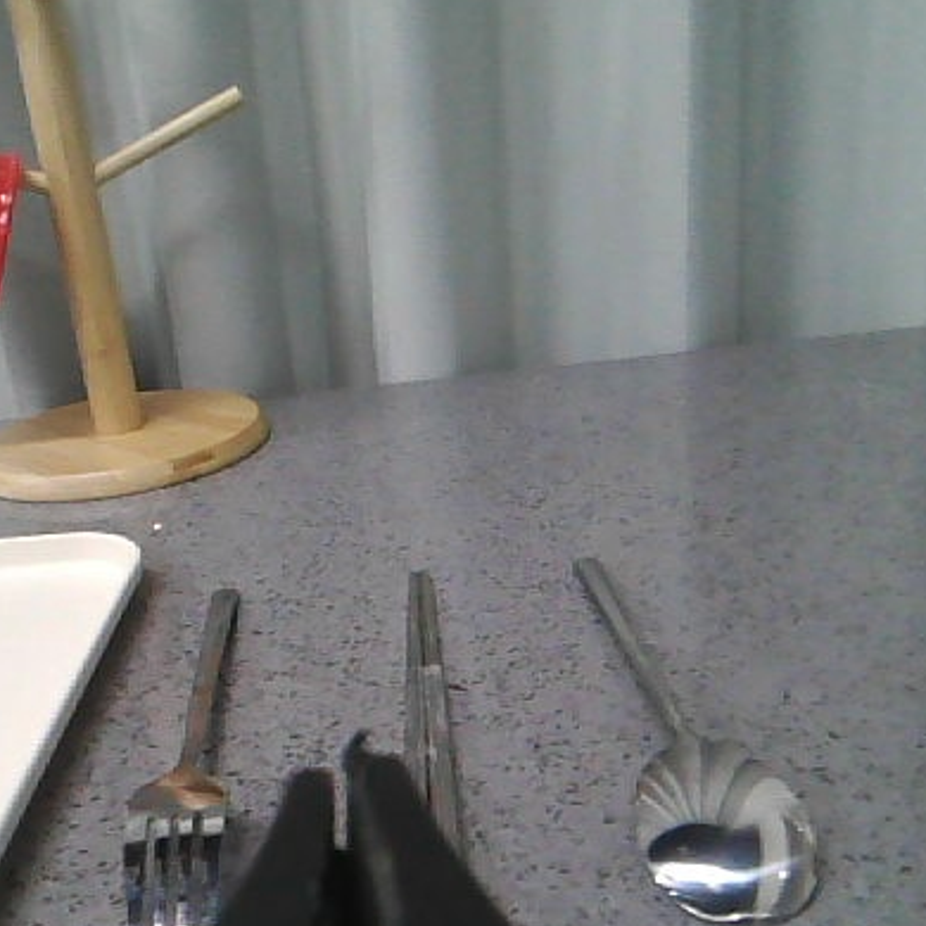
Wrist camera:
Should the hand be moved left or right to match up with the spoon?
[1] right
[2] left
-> [1]
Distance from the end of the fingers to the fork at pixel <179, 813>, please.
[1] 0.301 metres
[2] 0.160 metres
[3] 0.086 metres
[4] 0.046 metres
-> [2]
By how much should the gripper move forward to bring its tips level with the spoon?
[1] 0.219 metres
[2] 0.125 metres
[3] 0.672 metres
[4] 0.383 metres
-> [2]
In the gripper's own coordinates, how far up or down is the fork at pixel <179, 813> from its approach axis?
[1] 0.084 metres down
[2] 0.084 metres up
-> [1]
